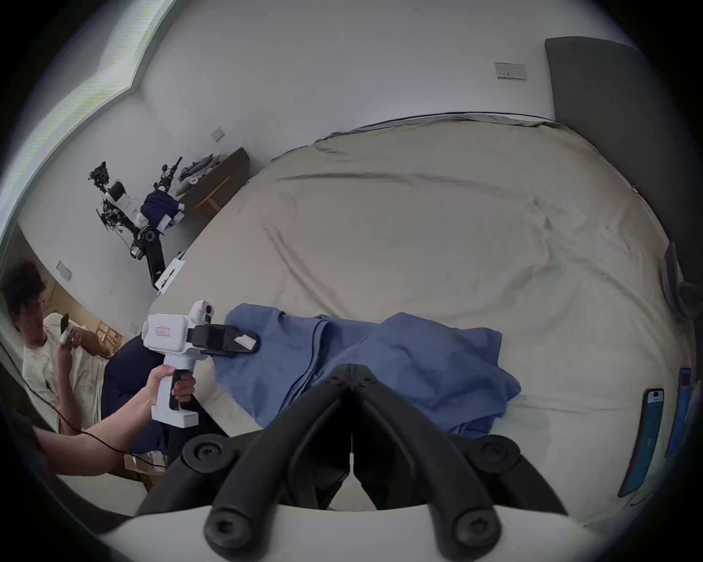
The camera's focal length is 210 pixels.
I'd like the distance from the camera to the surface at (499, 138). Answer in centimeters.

Estimated at 49.4 centimeters.

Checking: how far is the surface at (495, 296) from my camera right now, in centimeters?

It's 24.1 centimeters away.

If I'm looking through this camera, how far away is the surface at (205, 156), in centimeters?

156.5 centimeters or so.

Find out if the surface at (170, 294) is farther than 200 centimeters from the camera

no

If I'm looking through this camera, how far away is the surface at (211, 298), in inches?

The depth is 20.2 inches.

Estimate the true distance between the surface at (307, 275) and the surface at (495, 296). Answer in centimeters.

About 33.0 centimeters, straight-line.

